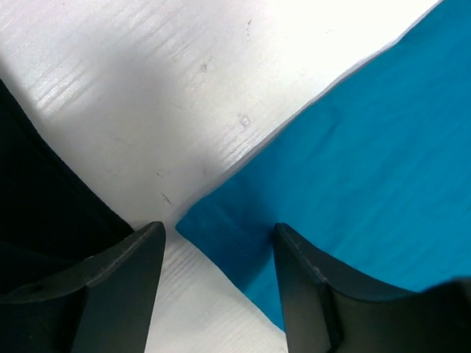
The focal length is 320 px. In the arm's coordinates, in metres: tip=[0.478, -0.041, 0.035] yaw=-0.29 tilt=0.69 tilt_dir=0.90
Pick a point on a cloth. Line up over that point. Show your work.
Cloth: pixel (380, 172)
Going straight down, the gripper lands at: (214, 223)
Offset right in the picture ≈ 0.092 m
Offset up in the picture ≈ 0.021 m
Picture right, in the arm's axes = (cos(yaw), sin(yaw)) = (cos(-0.29), sin(-0.29)) = (0.958, -0.286)
Picture up, in the arm's axes = (-sin(yaw), cos(yaw)) = (0.286, 0.958)
Move = offset right × picture right + offset up × picture up = 0.092 × (0.958, -0.286) + 0.021 × (0.286, 0.958) = (0.094, -0.006) m
New position = tip + move = (0.478, -0.041) + (0.094, -0.006) = (0.572, -0.047) m
Length of the move = √(0.094² + (-0.006)²) = 0.094 m
Lined up to begin with (within 0.02 m)? 0.094 ≥ 0.02, so no
